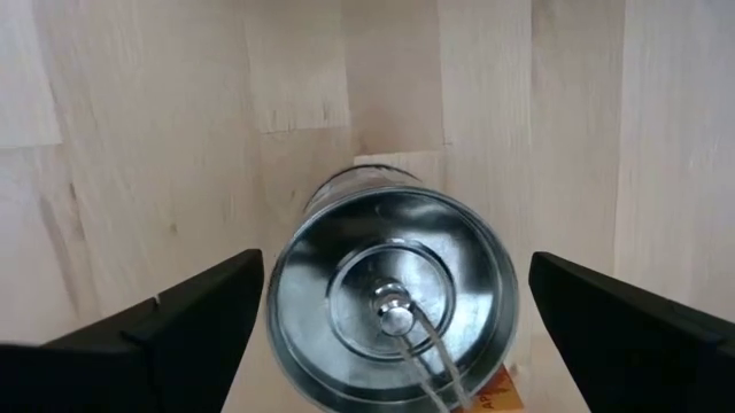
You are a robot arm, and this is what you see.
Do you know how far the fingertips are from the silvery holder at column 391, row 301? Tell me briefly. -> The silvery holder at column 391, row 301 sits 0.4 inches from the gripper's fingertips.
